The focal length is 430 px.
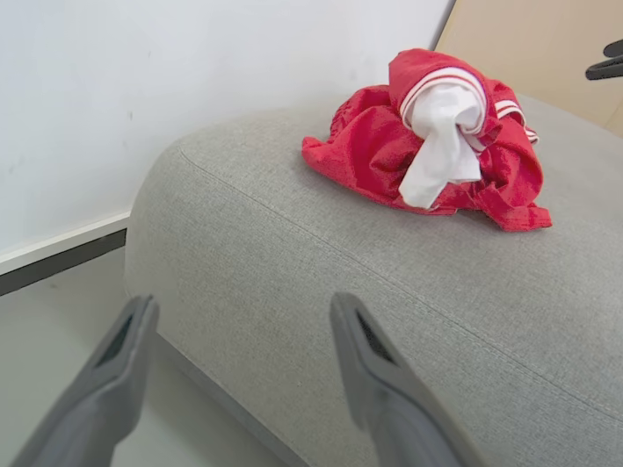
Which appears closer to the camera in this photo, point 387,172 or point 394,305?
point 394,305

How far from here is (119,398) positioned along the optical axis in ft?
0.243

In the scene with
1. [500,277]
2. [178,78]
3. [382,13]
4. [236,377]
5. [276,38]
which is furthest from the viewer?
[382,13]

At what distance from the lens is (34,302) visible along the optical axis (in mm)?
599

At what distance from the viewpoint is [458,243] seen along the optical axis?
15.85 inches

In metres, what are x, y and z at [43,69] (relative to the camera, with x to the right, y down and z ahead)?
(-0.333, -0.209, 0.501)

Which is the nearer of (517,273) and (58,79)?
(517,273)

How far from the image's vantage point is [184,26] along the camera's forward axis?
667 millimetres

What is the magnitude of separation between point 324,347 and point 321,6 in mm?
805

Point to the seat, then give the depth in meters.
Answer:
(461, 334), 0.349 meters

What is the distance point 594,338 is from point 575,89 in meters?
1.275

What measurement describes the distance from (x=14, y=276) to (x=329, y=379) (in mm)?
523

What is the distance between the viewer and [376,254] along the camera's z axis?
383 mm

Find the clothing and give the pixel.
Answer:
(427,140)

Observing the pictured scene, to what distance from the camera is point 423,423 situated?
0.071 metres

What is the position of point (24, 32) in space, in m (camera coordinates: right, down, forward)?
(-0.330, -0.237, 0.461)

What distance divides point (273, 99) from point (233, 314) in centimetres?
67.5

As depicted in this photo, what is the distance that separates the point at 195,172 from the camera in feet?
1.427

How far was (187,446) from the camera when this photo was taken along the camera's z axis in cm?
50.8
